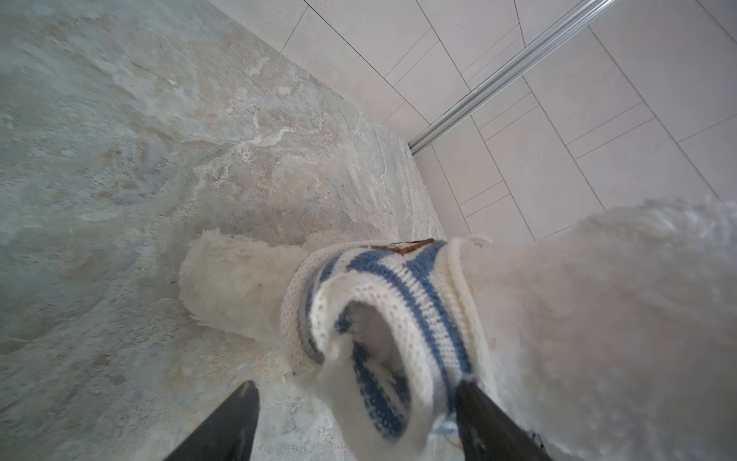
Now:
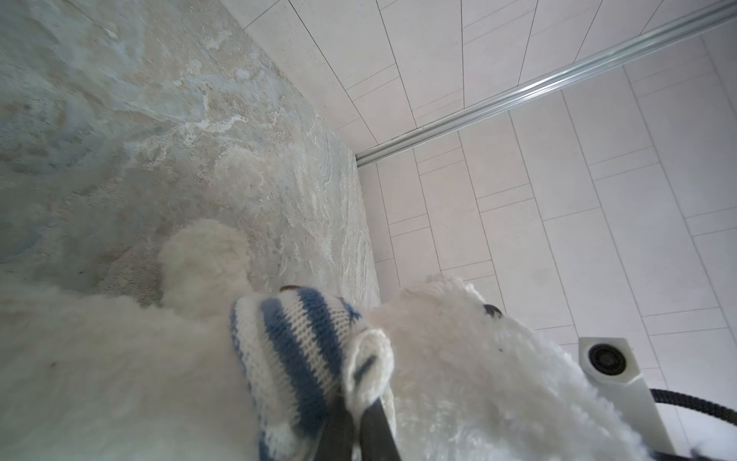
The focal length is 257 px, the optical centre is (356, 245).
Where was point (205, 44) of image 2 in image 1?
[248, 72]
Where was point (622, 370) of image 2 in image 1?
moved
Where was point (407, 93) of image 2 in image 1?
[451, 56]
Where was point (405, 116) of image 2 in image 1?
[454, 83]
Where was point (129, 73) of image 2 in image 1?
[189, 110]
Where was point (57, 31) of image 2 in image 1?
[133, 90]
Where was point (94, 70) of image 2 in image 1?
[163, 113]
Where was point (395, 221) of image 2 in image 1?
[465, 199]
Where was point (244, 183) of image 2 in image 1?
[301, 187]
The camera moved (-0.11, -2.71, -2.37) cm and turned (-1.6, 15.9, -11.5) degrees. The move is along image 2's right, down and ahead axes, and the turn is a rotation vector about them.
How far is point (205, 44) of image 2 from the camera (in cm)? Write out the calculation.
Match in image 1: (248, 72)
Lens distortion: small, but non-square pixels can throw off triangulation
Depth by eye ≈ 31.3 cm
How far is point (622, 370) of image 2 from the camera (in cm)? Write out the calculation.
Match in image 1: it moved, so can't triangulate
Depth by eye ≈ 20.0 cm
